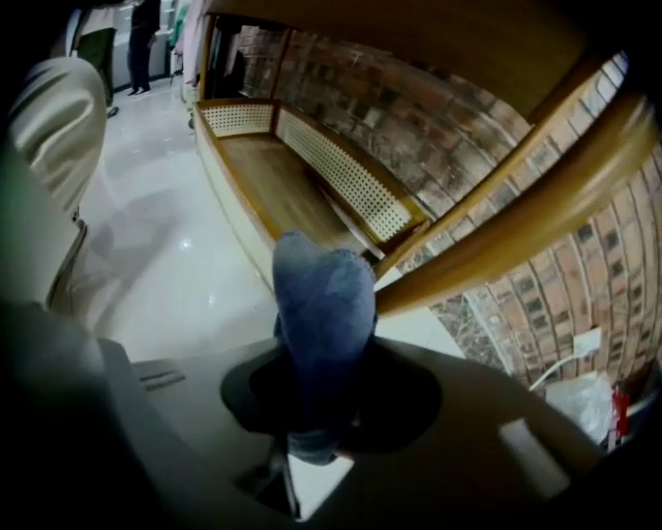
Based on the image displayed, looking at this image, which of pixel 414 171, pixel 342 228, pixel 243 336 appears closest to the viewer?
pixel 243 336

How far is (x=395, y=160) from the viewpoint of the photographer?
0.333 m

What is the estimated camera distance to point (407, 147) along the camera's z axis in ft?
0.978

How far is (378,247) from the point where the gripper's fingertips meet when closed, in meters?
0.337

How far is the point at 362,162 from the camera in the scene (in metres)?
0.327

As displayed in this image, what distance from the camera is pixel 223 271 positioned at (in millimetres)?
290

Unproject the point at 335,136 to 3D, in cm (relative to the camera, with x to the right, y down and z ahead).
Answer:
(0.7, -32.5, 33.8)

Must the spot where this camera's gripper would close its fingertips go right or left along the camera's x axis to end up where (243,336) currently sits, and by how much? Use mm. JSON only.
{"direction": "left", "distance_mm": 159}

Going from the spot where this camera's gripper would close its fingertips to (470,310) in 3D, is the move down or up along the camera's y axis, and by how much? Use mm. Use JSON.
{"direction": "down", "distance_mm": 88}

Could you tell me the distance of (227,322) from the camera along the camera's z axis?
0.827 feet

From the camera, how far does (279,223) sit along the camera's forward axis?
34.7 centimetres

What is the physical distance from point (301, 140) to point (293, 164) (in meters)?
0.081

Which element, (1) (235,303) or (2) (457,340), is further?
(2) (457,340)

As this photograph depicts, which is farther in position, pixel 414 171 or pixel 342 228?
pixel 342 228

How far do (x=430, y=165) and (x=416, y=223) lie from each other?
0.467 ft

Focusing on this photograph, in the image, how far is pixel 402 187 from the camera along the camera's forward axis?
35.4 cm

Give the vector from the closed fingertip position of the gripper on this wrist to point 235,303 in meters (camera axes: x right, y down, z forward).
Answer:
(-0.185, 0.029, 0.167)

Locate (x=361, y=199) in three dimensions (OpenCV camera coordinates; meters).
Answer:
(0.073, -0.160, 0.378)

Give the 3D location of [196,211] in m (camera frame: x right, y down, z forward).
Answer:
(-0.347, -0.128, 0.311)

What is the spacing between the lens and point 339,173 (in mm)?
385

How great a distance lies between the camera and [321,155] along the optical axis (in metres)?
0.396

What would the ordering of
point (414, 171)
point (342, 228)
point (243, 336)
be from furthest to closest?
point (342, 228) → point (414, 171) → point (243, 336)

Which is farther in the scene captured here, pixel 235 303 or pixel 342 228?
pixel 342 228

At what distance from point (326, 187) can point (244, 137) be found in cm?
37.9

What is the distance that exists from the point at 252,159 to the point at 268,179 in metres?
0.105

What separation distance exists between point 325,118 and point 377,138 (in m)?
0.202

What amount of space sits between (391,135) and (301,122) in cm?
27.7
